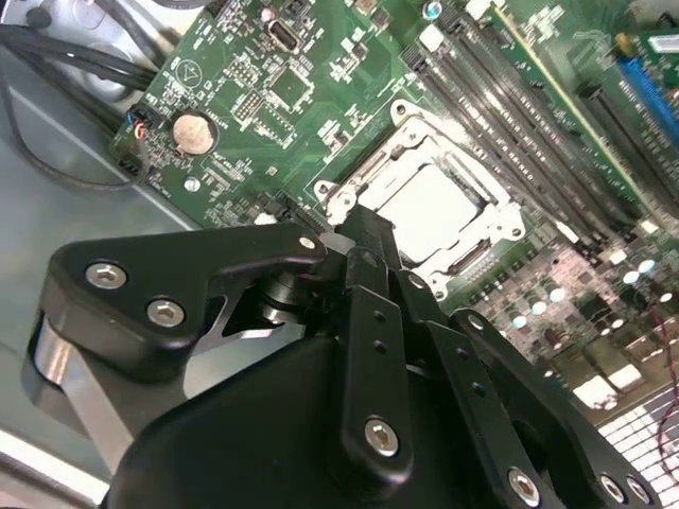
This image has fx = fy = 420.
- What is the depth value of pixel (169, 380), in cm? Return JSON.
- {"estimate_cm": 7.1}
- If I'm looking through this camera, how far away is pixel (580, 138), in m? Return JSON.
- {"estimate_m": 0.193}
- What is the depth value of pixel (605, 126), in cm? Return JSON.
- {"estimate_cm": 20.5}
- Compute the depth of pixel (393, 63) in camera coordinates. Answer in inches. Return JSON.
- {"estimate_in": 7.8}
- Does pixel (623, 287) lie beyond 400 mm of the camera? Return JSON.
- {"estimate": false}
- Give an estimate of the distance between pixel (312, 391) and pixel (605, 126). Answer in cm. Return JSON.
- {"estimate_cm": 20.8}
